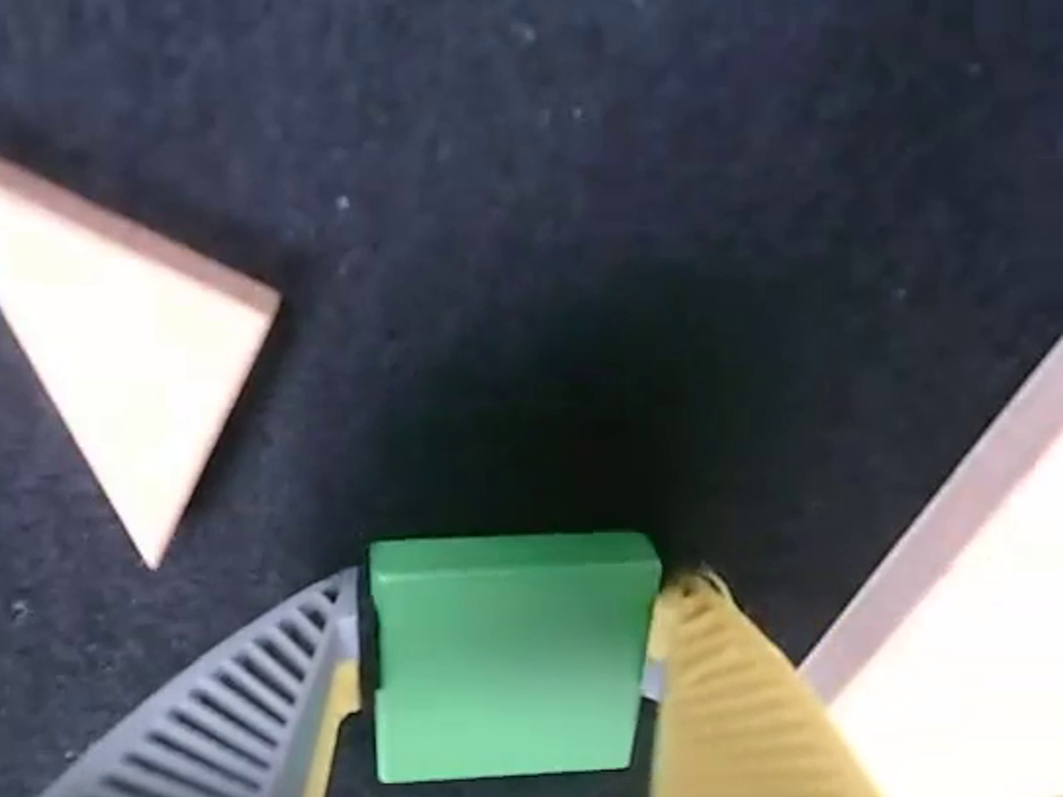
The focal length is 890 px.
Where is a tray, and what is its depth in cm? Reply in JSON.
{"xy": [966, 590], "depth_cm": 10.7}
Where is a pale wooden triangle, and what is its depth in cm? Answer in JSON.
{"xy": [106, 333], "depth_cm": 8.7}
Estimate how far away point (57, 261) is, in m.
0.08
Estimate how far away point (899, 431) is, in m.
0.10
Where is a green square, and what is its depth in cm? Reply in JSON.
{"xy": [506, 656], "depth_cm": 11.3}
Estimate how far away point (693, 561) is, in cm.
11.1
